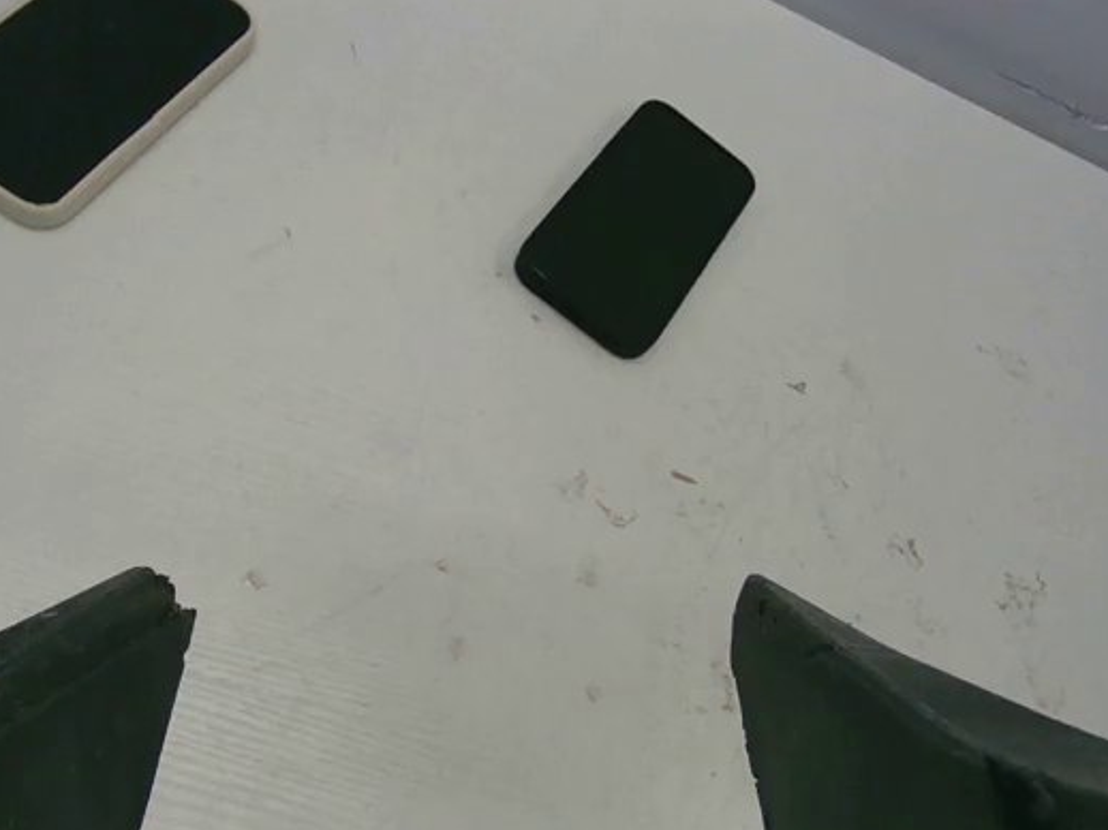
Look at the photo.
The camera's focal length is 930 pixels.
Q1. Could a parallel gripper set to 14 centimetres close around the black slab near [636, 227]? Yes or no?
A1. yes

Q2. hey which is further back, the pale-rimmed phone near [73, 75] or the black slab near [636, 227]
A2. black slab

